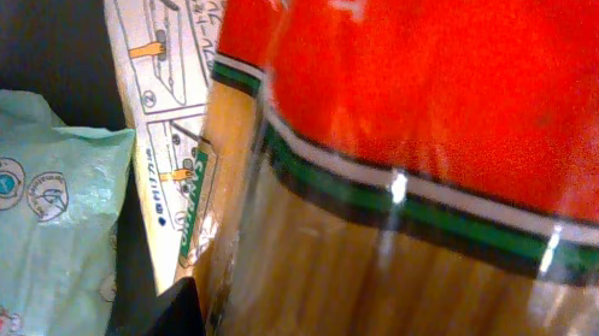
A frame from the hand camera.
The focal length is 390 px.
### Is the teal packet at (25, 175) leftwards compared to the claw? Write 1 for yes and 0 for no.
1

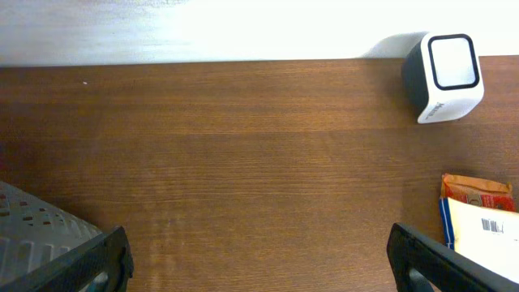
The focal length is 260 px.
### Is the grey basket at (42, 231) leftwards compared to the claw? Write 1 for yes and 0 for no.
1

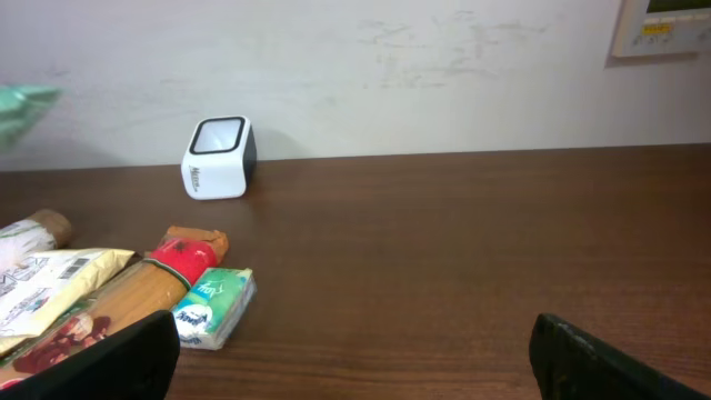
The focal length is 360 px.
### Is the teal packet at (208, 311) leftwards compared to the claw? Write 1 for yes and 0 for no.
1

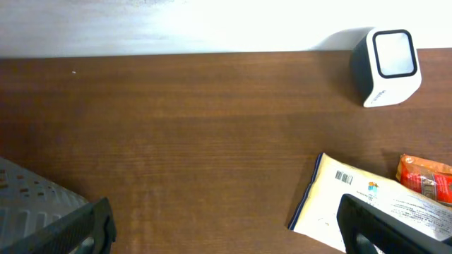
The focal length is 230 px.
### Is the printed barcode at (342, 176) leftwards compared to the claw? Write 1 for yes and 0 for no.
0

